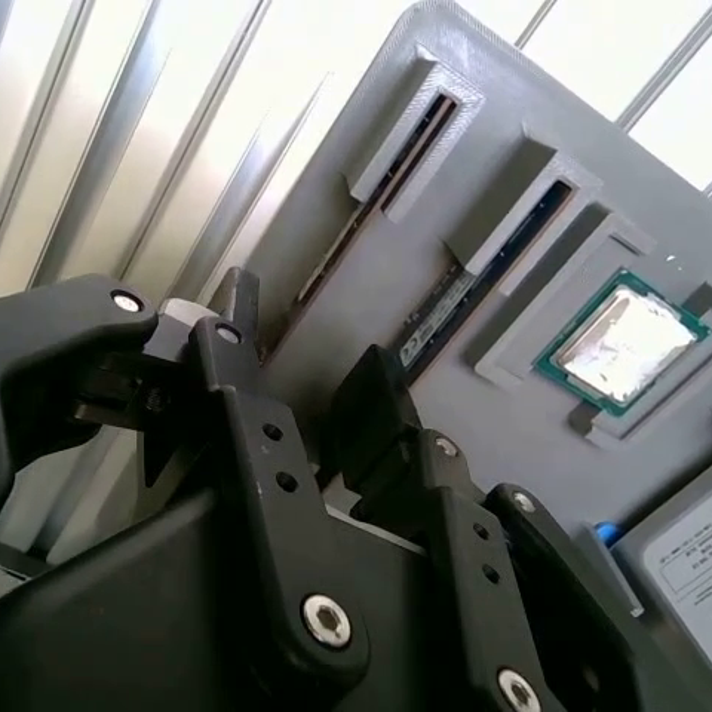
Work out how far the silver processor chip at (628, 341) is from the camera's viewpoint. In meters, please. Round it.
0.17
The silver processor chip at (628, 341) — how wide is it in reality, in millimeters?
32
